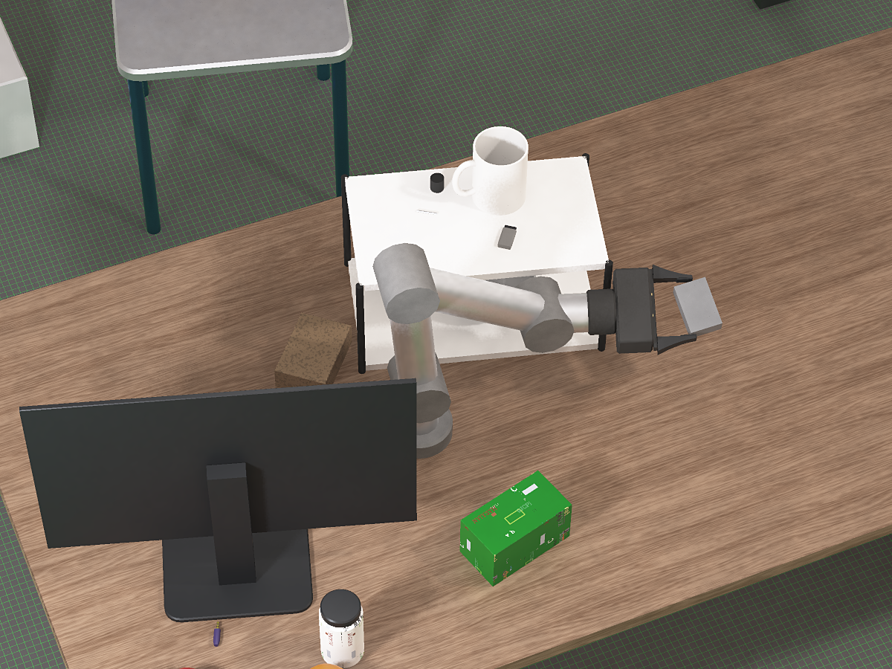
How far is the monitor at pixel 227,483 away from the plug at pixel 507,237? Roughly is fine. 0.6 m
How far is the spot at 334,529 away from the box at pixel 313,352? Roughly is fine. 0.3 m
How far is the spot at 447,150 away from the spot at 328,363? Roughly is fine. 1.3 m
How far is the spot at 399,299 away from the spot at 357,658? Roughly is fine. 0.5 m
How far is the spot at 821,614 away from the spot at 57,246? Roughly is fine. 1.7 m
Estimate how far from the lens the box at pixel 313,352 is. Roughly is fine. 3.9 m
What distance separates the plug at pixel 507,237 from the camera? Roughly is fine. 3.9 m
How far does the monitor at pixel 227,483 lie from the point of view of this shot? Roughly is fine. 3.5 m
